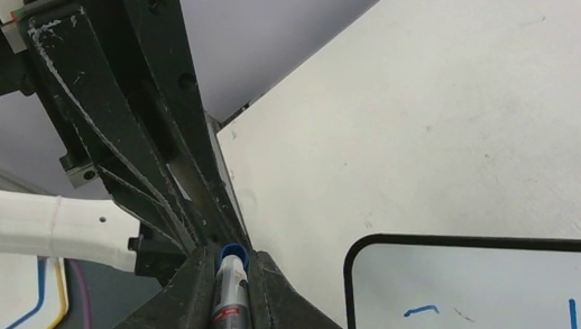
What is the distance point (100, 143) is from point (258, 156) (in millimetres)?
458

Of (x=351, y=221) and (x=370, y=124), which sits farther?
(x=370, y=124)

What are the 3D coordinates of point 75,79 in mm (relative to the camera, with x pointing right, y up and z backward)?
(-82, 33, -181)

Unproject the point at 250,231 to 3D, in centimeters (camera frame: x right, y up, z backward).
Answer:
(-5.1, -8.5, -61.1)

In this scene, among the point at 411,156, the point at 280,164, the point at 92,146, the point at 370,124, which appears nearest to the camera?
the point at 92,146

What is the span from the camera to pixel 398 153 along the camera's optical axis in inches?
21.39

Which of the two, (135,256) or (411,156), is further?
(411,156)

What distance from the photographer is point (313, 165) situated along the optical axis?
0.606 m

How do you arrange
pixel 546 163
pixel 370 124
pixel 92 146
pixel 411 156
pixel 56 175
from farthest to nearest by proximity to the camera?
pixel 56 175 > pixel 370 124 > pixel 411 156 > pixel 546 163 > pixel 92 146

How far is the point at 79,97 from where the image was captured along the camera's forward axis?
0.183 metres

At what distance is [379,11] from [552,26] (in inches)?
8.73

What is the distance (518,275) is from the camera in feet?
0.811

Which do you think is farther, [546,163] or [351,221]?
[351,221]

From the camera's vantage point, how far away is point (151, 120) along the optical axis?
8.41 inches

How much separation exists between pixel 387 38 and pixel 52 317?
0.649 m

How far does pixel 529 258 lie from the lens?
0.244m

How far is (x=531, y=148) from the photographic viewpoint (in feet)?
1.528

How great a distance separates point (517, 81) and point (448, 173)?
11.3 cm

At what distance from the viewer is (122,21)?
0.634ft

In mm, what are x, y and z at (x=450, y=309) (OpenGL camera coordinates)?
(86, -79, -268)

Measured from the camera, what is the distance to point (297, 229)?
0.570 meters

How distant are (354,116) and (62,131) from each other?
428 millimetres

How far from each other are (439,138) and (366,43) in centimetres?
19.6
